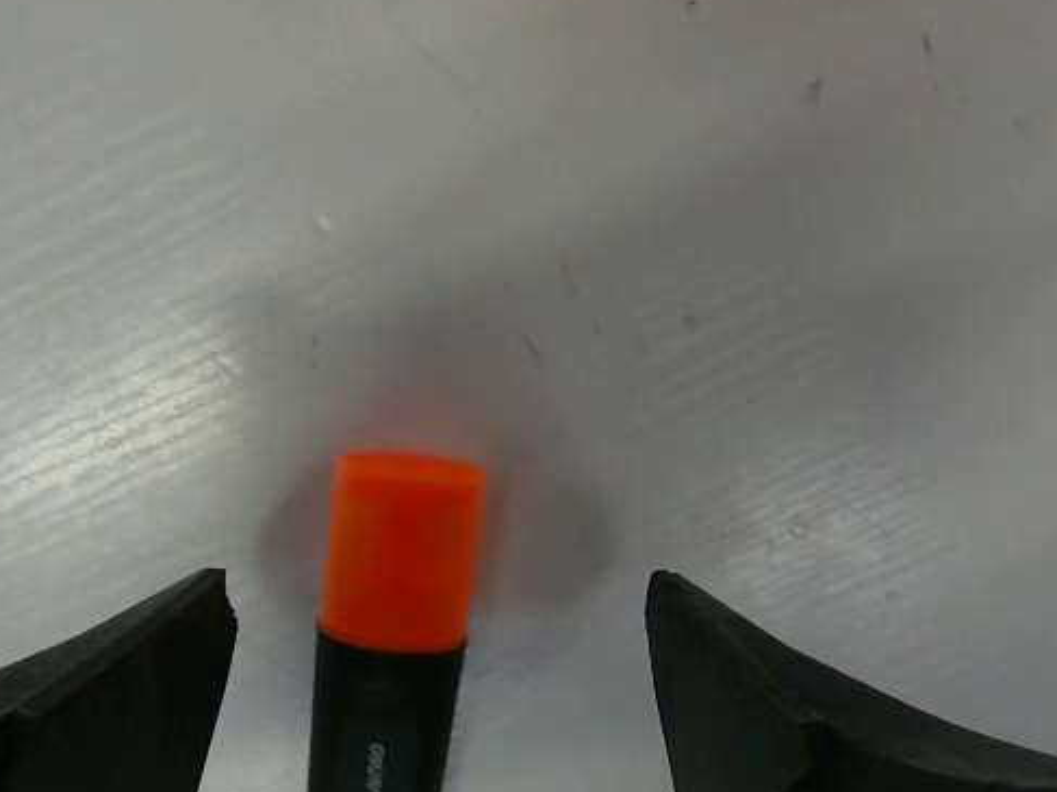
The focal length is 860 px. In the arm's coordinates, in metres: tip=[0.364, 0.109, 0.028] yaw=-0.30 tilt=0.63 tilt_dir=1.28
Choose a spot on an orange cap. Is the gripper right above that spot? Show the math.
Orange cap: pixel (411, 511)
Spot straight below the gripper: (437, 593)
Gap right in the picture ~ -0.005 m
Gap up in the picture ~ 0.015 m
Picture right, in the arm's axes = (cos(yaw), sin(yaw)) = (cos(-0.30), sin(-0.30)) = (0.955, -0.296)
Picture up, in the arm's axes = (-sin(yaw), cos(yaw)) = (0.296, 0.955)
Move = gap right * picture right + gap up * picture up = -0.005 * (0.955, -0.296) + 0.015 * (0.296, 0.955) = (0.000, 0.016) m
New position = tip + move = (0.364, 0.109) + (0.000, 0.016) = (0.364, 0.125) m
Distance to move = sqrt(0.000**2 + 0.016**2) = 0.016 m
Lined up (within 0.02 m)? 0.016 < 0.02, so yes
